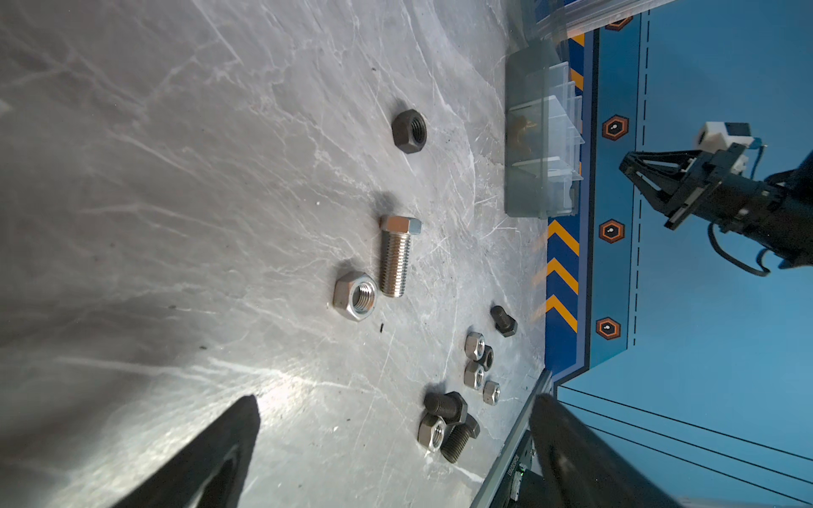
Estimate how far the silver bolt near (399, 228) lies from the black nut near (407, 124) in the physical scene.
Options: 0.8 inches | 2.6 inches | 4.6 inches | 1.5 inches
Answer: 2.6 inches
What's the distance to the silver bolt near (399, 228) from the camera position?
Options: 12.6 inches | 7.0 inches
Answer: 7.0 inches
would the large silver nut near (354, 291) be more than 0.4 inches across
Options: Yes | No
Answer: Yes
